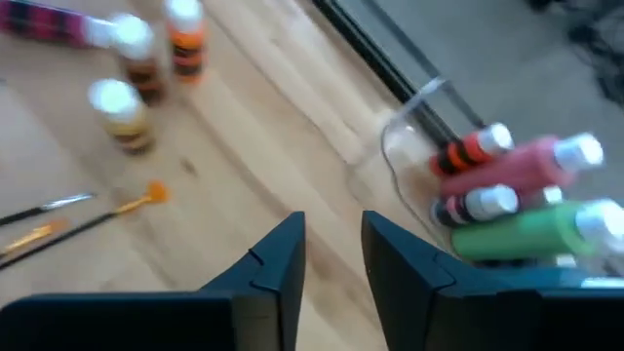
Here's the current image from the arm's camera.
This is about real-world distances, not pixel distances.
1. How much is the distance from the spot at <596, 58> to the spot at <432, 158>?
2667 millimeters.
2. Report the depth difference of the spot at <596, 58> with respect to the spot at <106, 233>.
1905 millimeters.
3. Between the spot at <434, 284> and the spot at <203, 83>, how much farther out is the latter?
301 millimeters.
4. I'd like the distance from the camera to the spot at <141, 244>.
297 millimeters.
